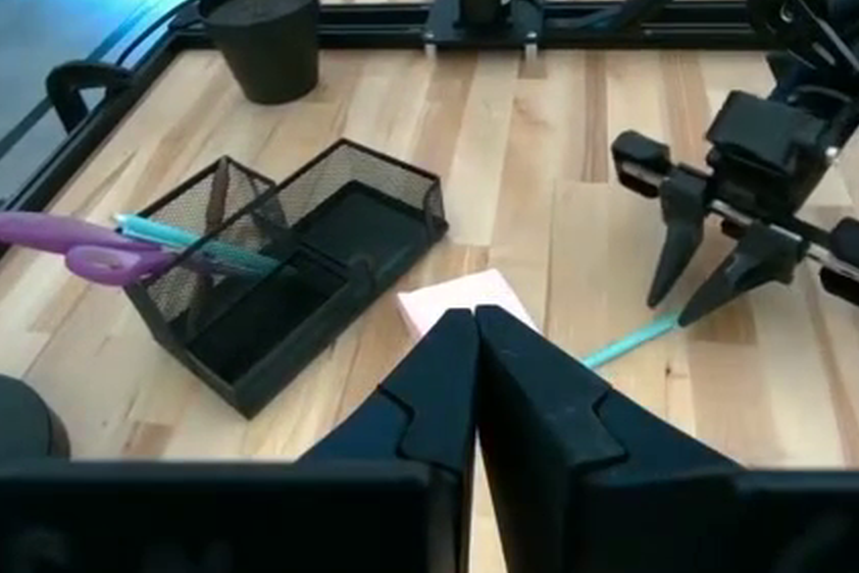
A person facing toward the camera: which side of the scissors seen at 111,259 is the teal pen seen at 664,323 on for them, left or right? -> left
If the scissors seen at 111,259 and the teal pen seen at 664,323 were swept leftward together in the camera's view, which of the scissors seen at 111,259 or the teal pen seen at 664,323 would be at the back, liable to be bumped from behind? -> the teal pen
